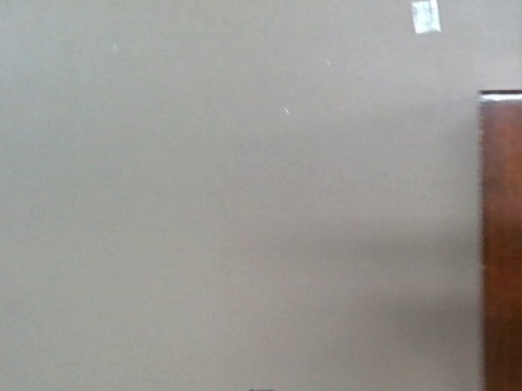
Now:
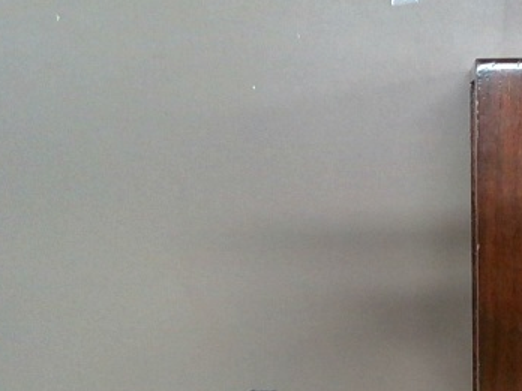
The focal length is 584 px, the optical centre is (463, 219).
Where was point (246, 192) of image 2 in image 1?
[278, 208]
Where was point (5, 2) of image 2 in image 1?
[69, 34]
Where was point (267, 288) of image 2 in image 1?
[296, 299]
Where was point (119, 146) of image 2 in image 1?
[164, 164]
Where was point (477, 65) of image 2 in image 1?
[482, 96]
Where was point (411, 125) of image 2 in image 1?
[432, 146]
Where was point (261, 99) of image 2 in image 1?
[293, 122]
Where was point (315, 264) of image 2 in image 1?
[341, 277]
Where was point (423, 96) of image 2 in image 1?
[444, 119]
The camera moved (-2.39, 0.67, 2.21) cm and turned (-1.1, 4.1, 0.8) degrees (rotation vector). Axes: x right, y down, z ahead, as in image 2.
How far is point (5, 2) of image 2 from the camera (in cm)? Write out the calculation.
Same point in image 1: (69, 34)
Lens distortion: too large to triangulate
Depth by eye ≈ 52.4 cm
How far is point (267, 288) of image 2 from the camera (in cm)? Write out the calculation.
Same point in image 1: (296, 299)
Lens distortion: small
Corrected for the turn = (296, 299) rotated by (1.1, -4.1, -0.8) degrees = (251, 292)
Disparity in x = 251 − 267 = -16 px
Pixels from centre = 251 − 463 = -212 px
Depth = (focal length × move right − pixels from centre × move ahead) ÷ disparity = (584 × (-2.39) − (-212) × 2.21) ÷ (-16) = (-1395.76 − (-468.52)) ÷ (-16) = -927.24 ÷ (-16) = 58.0 cm
